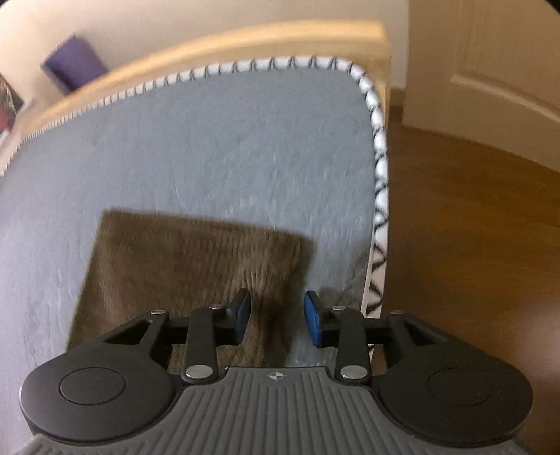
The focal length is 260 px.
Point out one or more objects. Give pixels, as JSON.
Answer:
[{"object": "purple block", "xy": [73, 64]}]

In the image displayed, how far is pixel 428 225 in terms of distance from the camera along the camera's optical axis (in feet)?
1.975

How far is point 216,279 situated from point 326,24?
37.6 centimetres

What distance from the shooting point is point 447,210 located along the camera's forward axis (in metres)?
0.603

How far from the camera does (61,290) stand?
28.2 centimetres

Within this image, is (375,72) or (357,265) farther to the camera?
(375,72)

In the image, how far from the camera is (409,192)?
0.650 metres

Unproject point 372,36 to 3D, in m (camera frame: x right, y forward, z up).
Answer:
(0.129, 0.257, 0.258)

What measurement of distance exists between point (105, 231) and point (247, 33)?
0.356 m

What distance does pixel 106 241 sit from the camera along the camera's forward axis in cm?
23.8

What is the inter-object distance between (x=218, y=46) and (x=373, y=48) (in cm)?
23.8

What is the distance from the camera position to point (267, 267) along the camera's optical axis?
180mm

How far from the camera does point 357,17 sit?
1.804 feet

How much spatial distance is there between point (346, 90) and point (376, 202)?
0.512 feet

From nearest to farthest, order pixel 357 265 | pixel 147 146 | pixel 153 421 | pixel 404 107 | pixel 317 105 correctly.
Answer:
pixel 153 421 < pixel 357 265 < pixel 317 105 < pixel 147 146 < pixel 404 107

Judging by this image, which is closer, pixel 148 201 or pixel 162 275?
pixel 162 275

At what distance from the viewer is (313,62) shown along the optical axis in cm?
30.3

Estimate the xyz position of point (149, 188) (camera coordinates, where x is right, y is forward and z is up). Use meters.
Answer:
(-0.158, 0.297, 0.053)
